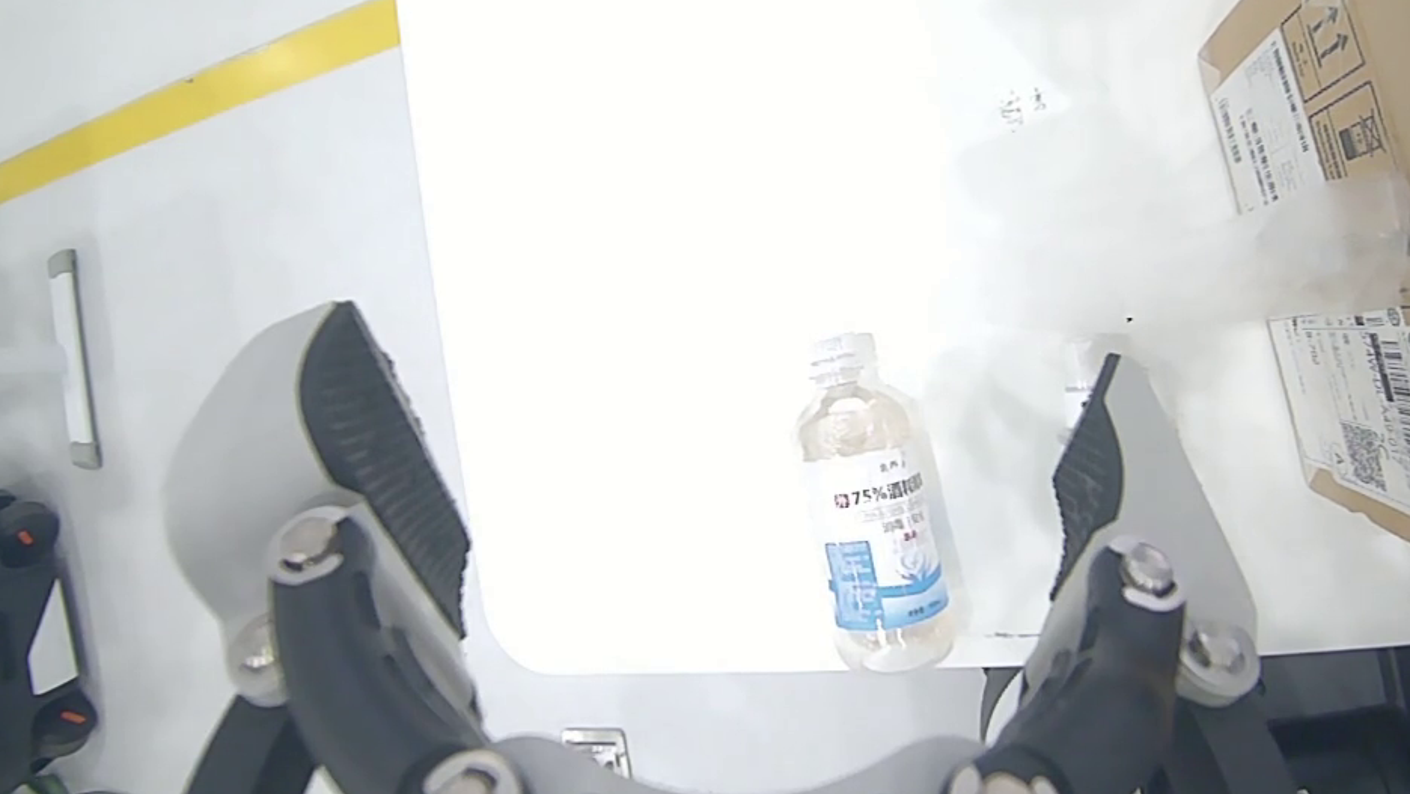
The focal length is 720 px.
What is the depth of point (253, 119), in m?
1.391
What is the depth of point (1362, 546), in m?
0.356
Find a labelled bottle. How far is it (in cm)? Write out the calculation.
Location: (874, 505)
Opposite edges: (836, 335), (912, 670)
Apparent size = sqrt((912 - 836)^2 + (670 - 335)^2) = 344 px
Actual size: about 17.9 cm
Depth = focal length * actual size / apparent size = 720 * 17.9 / 344 = 37.5 cm
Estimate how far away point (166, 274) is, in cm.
146.5
